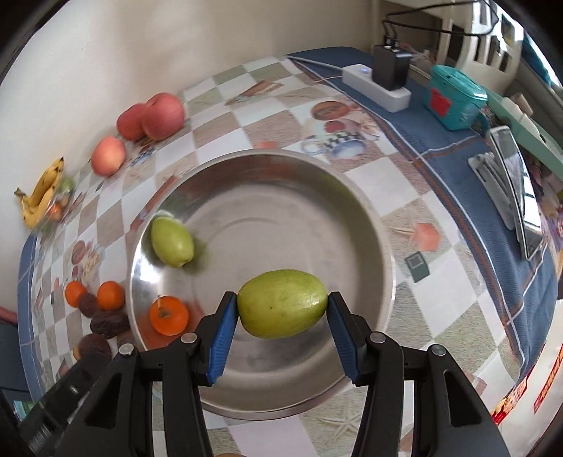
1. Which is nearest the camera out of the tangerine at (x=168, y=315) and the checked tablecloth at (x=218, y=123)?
tangerine
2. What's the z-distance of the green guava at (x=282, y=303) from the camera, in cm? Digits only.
10.1
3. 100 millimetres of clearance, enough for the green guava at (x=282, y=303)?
Yes.
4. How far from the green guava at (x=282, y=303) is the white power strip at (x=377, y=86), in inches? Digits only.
12.3
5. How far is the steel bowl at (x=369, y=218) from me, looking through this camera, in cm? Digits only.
15.3
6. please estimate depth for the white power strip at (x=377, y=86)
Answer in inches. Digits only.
8.9
